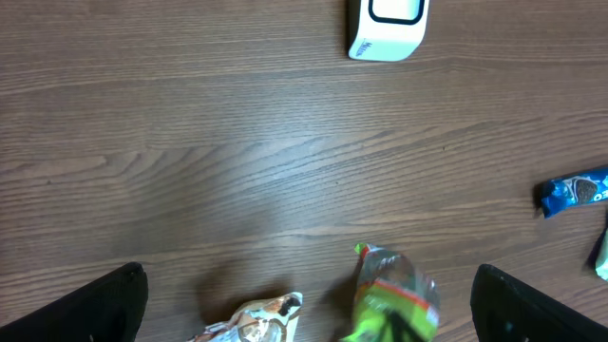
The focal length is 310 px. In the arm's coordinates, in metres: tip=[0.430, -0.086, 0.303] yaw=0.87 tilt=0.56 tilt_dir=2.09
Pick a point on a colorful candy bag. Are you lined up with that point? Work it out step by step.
Colorful candy bag: pixel (395, 314)
Going straight down, the gripper lands at: (253, 212)
Offset right in the picture ≈ 0.139 m
Offset up in the picture ≈ -0.097 m
Picture right, in the arm's axes = (cos(yaw), sin(yaw)) = (cos(0.87), sin(0.87)) = (0.645, 0.764)
Picture up, in the arm's axes = (-sin(yaw), cos(yaw)) = (-0.764, 0.645)
Move = offset right × picture right + offset up × picture up = 0.139 × (0.645, 0.764) + (-0.097) × (-0.764, 0.645) = (0.164, 0.044) m
Goal = tip + move = (0.430, -0.086) + (0.164, 0.044) = (0.594, -0.042) m
Length of the move = √(0.164² + 0.044²) = 0.170 m
Lined up (within 0.02 m)? 0.170 ≥ 0.02, so no
